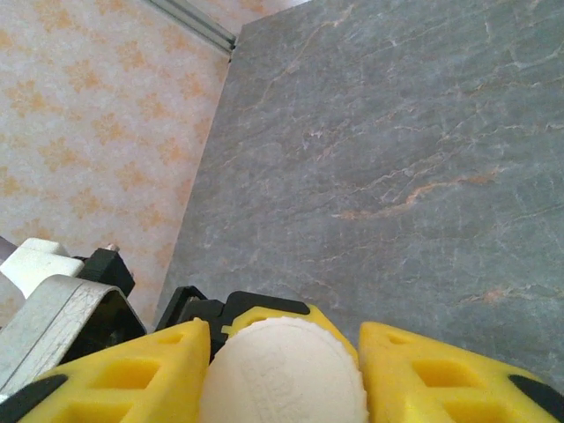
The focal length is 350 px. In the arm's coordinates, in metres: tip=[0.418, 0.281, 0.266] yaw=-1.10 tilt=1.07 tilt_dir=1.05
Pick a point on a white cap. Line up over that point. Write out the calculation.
White cap: pixel (285, 370)
Spot straight below the gripper: (286, 338)
Offset right in the picture ≈ 0.010 m
Offset up in the picture ≈ -0.007 m
Picture right, in the arm's axes = (cos(yaw), sin(yaw)) = (cos(-1.10), sin(-1.10)) = (0.454, -0.891)
Picture up, in the arm's axes = (-sin(yaw), cos(yaw)) = (0.891, 0.454)
Move = offset right × picture right + offset up × picture up = 0.010 × (0.454, -0.891) + (-0.007) × (0.891, 0.454) = (-0.002, -0.012) m
New position = tip + move = (0.418, 0.281) + (-0.002, -0.012) = (0.416, 0.269) m
Distance to move = √((-0.002)² + (-0.012)²) = 0.012 m
Lined up before moving (within 0.02 m)? 0.012 < 0.02, so yes
